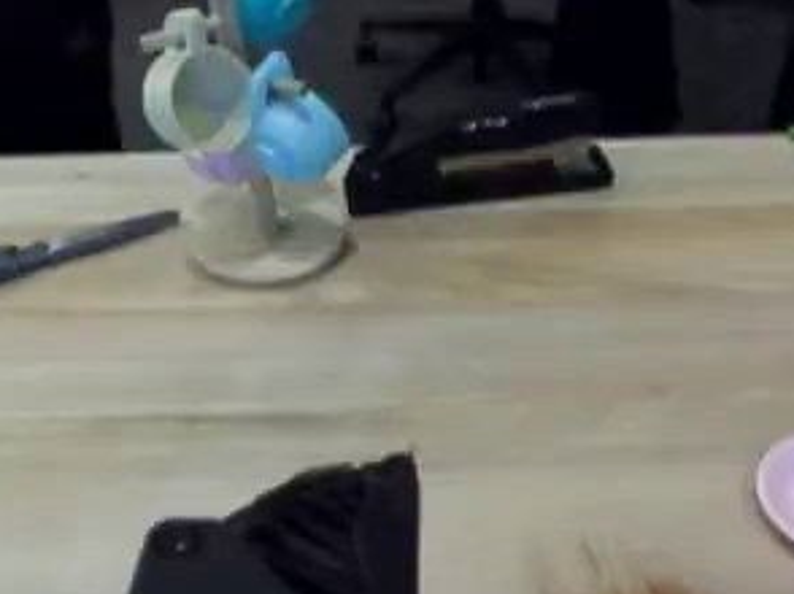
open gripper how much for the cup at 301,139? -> Approximately 61 mm
